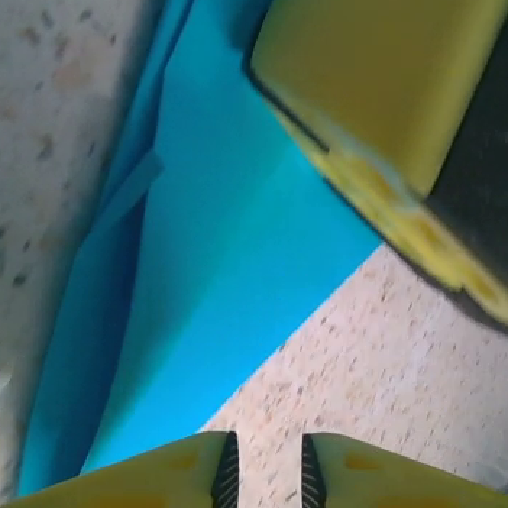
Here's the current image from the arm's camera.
**Question:** Project the fingertip-to-teal paper seen at <251, 242> vector onto the approach axis: how long is it? Use inches.
**Answer:** Roughly 1.8 in.

**Question:** What planar move lines the claw up with the teal paper seen at <251, 242>, no forward motion? Use inches.
**Answer:** 0.2 in left, 0.7 in up.

